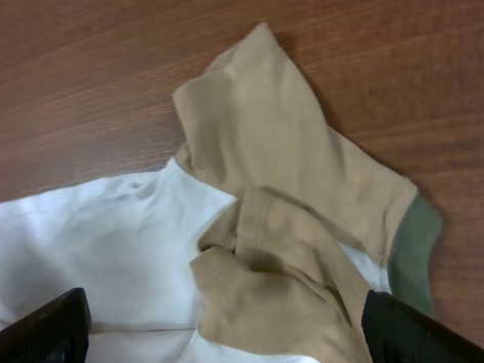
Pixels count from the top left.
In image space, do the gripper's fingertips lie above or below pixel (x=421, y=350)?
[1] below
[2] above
2

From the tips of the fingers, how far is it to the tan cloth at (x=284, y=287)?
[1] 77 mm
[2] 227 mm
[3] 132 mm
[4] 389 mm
1

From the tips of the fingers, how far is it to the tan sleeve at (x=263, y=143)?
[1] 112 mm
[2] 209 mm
1

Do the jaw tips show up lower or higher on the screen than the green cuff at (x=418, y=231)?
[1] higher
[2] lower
2

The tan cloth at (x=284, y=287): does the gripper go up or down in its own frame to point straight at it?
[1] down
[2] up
1

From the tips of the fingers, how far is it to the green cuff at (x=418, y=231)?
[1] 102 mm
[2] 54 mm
1

